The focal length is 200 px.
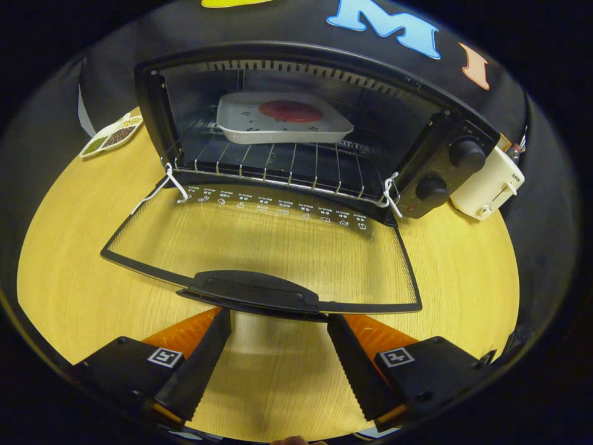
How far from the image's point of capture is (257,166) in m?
0.181

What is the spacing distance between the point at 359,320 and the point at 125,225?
0.249 m

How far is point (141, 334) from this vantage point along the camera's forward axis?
10.6 centimetres

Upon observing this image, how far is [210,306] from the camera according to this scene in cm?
14.4

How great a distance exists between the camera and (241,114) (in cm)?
19.5

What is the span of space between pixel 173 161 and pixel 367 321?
23.1cm

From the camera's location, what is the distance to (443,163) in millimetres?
140

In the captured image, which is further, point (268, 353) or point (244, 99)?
point (244, 99)

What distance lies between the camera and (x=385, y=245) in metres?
0.204

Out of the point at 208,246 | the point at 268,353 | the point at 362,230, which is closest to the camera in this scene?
the point at 268,353

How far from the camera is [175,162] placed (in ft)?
0.535

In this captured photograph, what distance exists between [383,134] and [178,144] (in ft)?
0.753

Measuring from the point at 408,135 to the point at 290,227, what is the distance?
6.26 inches

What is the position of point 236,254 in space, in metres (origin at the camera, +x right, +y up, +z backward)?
(-0.053, -0.033, -0.171)

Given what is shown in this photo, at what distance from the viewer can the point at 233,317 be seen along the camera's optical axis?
142 mm

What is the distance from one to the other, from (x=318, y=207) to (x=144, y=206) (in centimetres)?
20.1

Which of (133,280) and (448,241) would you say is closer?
(133,280)

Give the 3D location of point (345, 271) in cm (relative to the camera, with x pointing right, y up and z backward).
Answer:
(4.7, -5.2, -17.8)

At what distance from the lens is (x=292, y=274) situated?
0.553ft

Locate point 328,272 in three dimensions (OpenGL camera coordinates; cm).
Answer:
(2.9, -5.2, -17.5)

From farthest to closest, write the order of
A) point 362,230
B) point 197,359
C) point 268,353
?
point 362,230, point 268,353, point 197,359

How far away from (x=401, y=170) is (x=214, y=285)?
19.5cm

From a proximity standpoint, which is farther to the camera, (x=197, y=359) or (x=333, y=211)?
(x=333, y=211)
